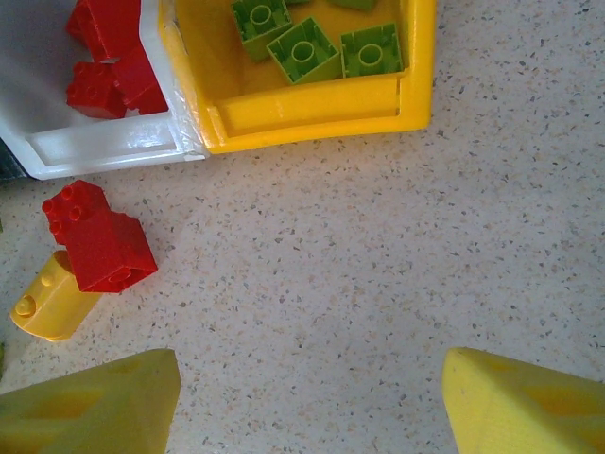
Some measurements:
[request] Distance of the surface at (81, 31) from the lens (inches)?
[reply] 9.7 inches
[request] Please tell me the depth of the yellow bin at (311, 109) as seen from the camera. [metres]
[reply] 0.185 metres
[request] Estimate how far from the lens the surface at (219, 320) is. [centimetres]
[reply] 21.8 centimetres
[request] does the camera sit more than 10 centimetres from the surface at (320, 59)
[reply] Yes
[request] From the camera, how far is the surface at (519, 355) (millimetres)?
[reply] 180 millimetres
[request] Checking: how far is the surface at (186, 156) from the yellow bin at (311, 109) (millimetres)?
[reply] 76 millimetres
